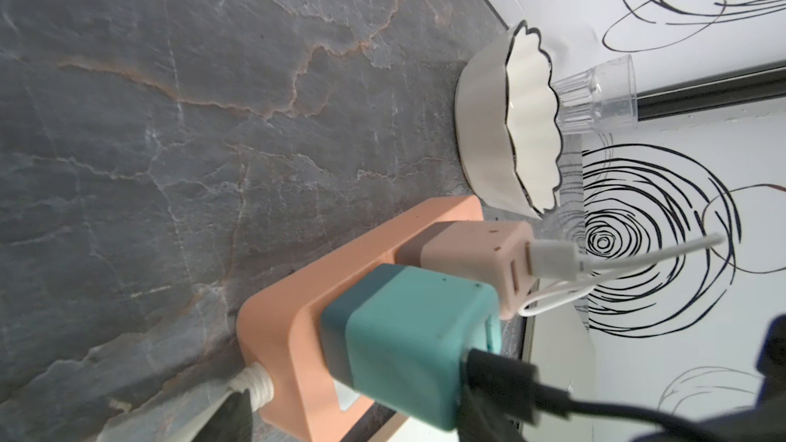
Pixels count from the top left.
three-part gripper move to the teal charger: 0.013 meters to the right, 0.014 meters up, 0.012 meters forward.
